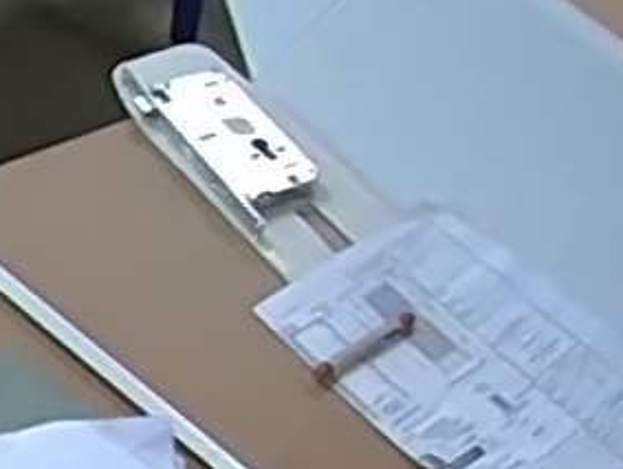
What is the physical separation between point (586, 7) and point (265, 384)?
478 mm

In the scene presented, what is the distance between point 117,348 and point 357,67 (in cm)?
37.4

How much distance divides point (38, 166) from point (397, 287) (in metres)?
0.33

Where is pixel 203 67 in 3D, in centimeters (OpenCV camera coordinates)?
(-10.2, -15.8, 122.0)

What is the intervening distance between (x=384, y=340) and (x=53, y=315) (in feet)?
0.85

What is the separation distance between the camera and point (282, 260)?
3.564 feet

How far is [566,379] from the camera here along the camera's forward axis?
3.374 feet

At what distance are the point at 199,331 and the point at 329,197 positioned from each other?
0.20 metres

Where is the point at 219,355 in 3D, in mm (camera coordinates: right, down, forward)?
(-72, 94, 1000)

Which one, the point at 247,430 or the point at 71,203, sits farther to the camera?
the point at 71,203

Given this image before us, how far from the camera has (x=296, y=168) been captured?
1.15 m

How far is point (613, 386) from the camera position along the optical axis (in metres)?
1.03

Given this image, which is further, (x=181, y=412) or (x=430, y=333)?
(x=430, y=333)

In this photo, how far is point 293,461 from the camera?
952 millimetres

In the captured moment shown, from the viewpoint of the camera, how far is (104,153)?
1.14 meters

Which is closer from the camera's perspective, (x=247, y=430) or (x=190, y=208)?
(x=247, y=430)

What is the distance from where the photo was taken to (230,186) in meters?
1.13

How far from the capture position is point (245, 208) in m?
1.10

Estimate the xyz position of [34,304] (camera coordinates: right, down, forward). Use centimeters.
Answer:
(-21.5, 5.5, 99.4)

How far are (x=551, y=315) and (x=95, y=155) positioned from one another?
1.352 ft

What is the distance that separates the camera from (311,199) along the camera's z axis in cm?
114.3
